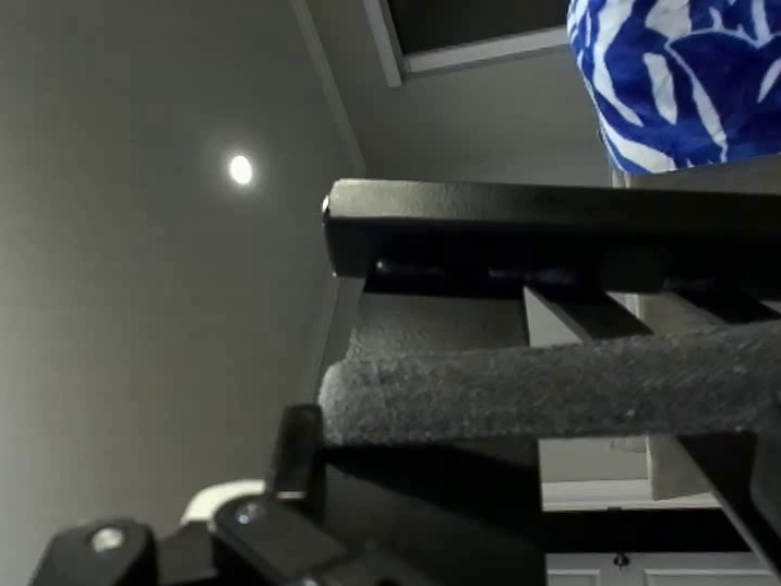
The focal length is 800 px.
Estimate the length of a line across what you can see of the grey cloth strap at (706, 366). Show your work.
Physical size ≈ 2.2 cm
Edges: (703, 331), (714, 431)
Apparent size = sqrt((714 - 703)^2 + (431 - 331)^2) = 101 px
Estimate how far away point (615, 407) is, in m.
0.167
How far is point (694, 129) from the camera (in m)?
1.165
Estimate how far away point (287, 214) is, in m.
4.167
